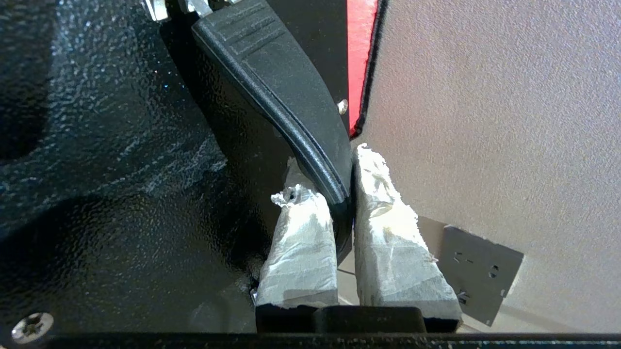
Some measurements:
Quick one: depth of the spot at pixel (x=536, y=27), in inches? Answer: 9.3 in from the camera.
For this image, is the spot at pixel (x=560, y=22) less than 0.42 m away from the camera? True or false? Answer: true
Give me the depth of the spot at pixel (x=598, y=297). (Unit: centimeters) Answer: Approximately 34.4 cm.
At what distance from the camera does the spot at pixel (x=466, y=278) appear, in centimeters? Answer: Somewhere near 43.3 cm.
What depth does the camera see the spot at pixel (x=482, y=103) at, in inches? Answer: It's roughly 11.5 in from the lens.
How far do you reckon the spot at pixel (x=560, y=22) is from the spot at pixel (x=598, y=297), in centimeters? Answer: It's about 30.6 cm.
